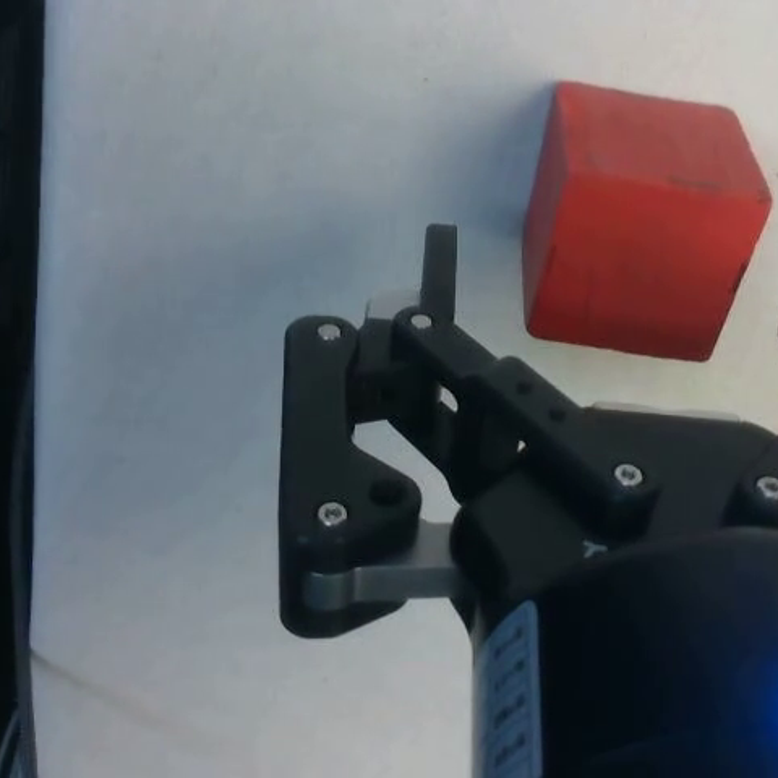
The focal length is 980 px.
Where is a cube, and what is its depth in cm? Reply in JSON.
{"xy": [650, 203], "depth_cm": 22.8}
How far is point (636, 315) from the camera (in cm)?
24.8
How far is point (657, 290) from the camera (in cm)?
24.3
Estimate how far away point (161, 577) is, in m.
0.393
